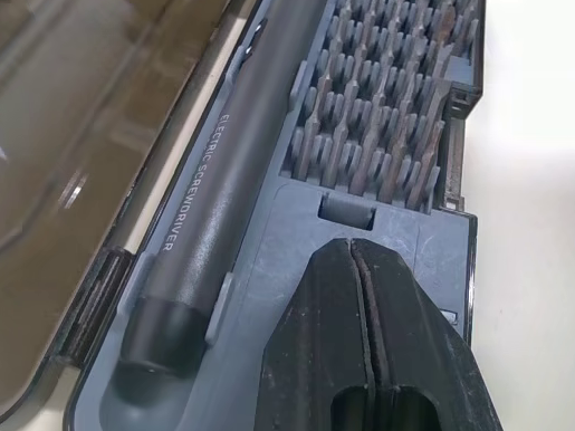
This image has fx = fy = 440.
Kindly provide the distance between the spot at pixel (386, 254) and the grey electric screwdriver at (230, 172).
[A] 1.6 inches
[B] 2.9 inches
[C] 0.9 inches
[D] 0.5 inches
[A]
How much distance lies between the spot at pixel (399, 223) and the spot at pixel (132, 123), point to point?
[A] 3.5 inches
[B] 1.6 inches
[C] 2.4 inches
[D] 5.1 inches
[A]
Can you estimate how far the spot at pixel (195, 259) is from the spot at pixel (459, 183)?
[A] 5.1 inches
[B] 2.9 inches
[B]
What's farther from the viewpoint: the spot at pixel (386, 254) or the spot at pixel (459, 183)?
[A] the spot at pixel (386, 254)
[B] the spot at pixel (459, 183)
[B]
